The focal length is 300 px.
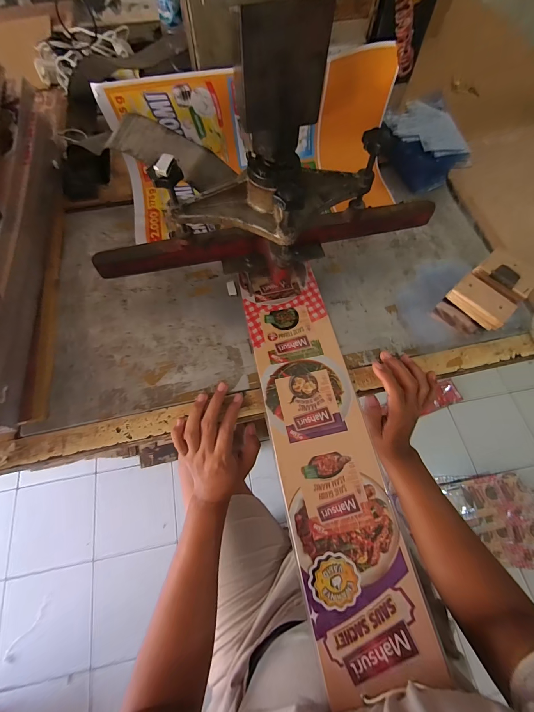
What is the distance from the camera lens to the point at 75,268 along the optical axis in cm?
49.5

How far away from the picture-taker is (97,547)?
1.136m

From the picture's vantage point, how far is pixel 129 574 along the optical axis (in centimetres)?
115.4

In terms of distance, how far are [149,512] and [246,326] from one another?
3.880 feet

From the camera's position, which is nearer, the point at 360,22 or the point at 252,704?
the point at 252,704

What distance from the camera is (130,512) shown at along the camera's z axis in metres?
1.234

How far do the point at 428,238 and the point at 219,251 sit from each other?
14.72 inches

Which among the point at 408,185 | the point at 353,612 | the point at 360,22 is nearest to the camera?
the point at 353,612

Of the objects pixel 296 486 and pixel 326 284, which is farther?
pixel 326 284

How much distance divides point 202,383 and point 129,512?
1.127m

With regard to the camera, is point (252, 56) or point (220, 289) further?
point (220, 289)

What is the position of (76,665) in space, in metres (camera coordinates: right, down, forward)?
(-0.631, 1.025, 0.974)

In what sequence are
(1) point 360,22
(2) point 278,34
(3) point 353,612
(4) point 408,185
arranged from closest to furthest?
(2) point 278,34
(3) point 353,612
(1) point 360,22
(4) point 408,185

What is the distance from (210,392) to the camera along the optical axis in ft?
1.348

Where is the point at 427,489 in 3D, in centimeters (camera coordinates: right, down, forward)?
(24.3, 20.3, 45.7)

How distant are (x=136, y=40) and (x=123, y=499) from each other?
4.913 ft

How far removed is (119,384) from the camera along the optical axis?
0.416 meters

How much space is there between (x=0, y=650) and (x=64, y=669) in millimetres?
224

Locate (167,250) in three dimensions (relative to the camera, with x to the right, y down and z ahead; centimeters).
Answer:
(-13.4, -14.2, 40.5)

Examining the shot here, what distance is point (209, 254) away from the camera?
0.436 meters

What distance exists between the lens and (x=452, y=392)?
1377 millimetres

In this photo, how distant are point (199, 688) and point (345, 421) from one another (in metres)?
0.371

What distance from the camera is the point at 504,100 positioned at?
27.11 inches
